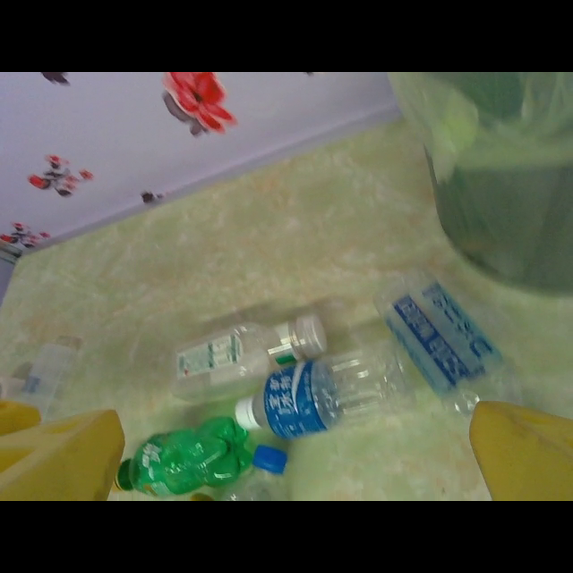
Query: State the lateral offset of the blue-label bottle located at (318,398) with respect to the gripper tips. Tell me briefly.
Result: Probably 2.2 centimeters right.
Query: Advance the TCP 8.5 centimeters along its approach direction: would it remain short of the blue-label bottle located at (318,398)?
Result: Yep.
